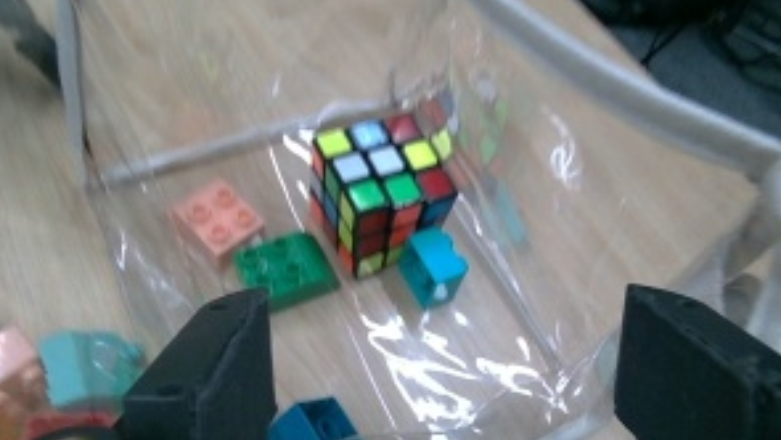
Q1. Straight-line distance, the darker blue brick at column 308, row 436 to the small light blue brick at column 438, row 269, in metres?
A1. 0.105 metres.

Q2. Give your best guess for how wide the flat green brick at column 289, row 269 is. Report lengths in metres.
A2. 0.044 metres.

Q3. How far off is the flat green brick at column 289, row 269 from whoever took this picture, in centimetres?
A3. 29.1 centimetres.

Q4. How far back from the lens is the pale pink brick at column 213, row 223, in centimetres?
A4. 29.6 centimetres.

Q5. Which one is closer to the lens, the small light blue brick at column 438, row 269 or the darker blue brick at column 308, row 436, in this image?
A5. The darker blue brick.

